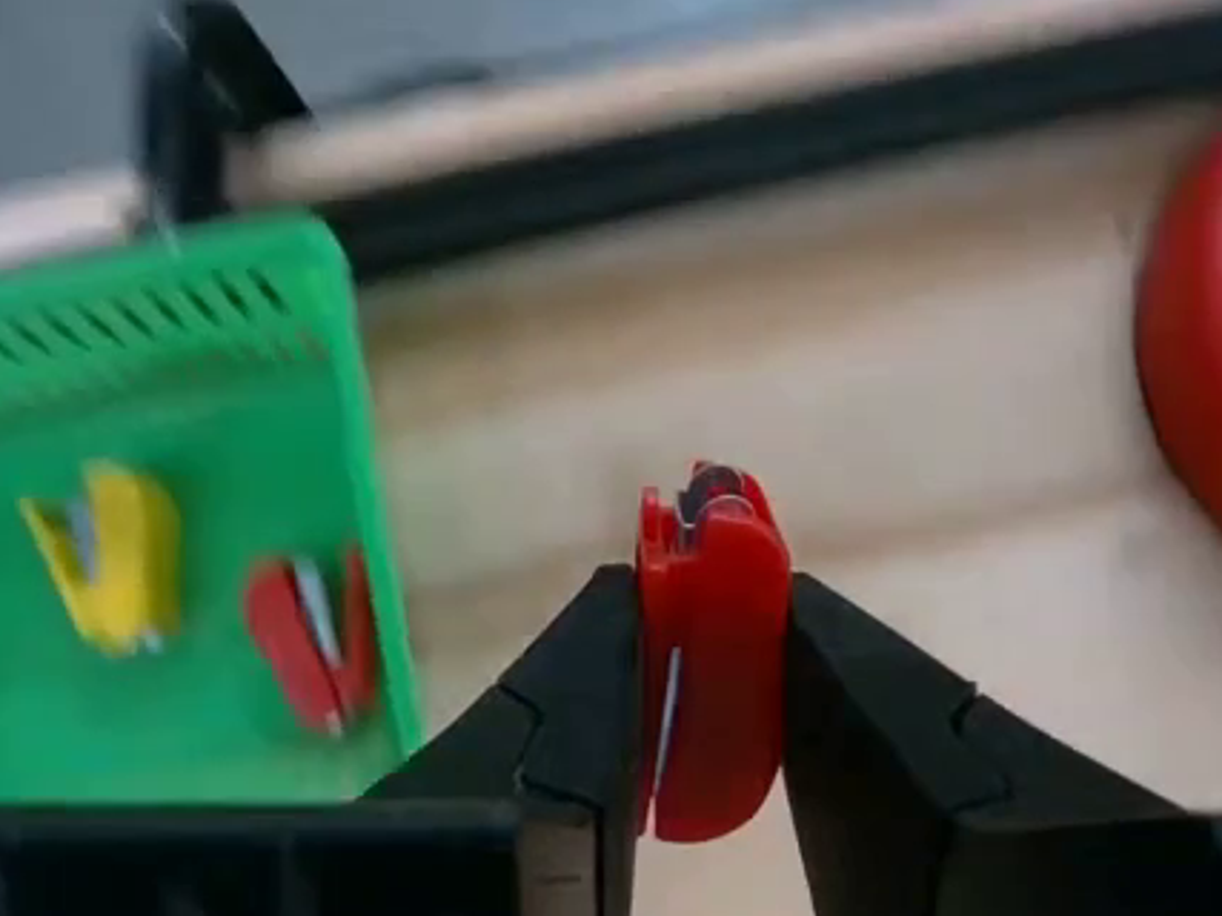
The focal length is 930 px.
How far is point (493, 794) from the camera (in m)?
0.061
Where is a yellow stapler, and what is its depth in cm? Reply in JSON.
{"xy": [110, 536], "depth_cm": 20.4}
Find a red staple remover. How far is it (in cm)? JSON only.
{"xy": [714, 565], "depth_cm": 9.0}
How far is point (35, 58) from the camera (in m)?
1.165
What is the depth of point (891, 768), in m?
0.071
